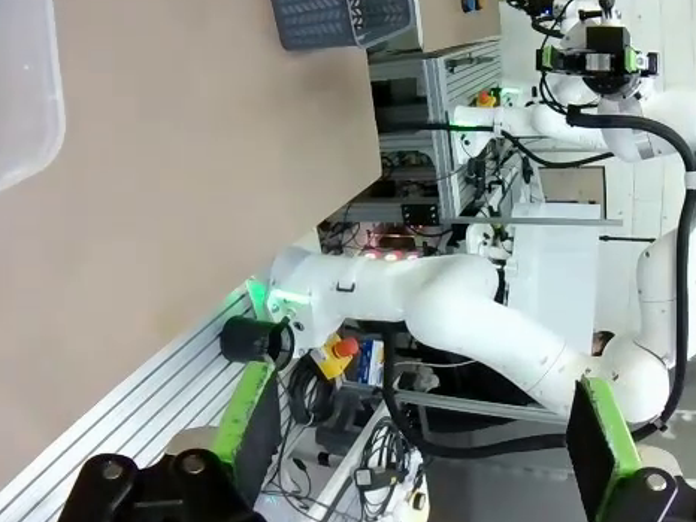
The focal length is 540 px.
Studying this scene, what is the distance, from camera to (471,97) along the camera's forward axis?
207.9 centimetres

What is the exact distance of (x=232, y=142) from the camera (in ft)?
2.269

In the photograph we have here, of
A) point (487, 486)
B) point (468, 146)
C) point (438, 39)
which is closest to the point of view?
point (438, 39)

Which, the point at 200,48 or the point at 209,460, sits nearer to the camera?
the point at 209,460

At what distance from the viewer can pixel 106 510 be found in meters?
0.085

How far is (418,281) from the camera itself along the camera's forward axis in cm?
90.6

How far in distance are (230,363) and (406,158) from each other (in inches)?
54.32

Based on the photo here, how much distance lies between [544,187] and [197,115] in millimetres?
2261

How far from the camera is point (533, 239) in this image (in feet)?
6.654

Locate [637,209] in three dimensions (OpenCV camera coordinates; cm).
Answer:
(187.1, -33.1, 316.4)

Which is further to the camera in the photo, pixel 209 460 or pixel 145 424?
pixel 145 424

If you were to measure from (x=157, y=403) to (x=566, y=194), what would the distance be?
7.456ft

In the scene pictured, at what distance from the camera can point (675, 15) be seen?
2.563 metres

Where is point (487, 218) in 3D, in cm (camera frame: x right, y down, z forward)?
(52.5, -16.0, 199.3)

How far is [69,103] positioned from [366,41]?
0.443m

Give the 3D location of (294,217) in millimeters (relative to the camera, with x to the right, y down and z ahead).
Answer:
(-82, -67, 830)

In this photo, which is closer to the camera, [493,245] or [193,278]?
[193,278]

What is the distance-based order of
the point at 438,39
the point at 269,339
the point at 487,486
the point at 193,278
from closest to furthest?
1. the point at 193,278
2. the point at 269,339
3. the point at 438,39
4. the point at 487,486

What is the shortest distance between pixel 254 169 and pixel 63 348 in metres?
0.363

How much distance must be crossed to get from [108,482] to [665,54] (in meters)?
3.497

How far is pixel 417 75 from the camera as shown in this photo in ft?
5.976

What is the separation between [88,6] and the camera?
0.470 metres

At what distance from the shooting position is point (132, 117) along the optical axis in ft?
1.786
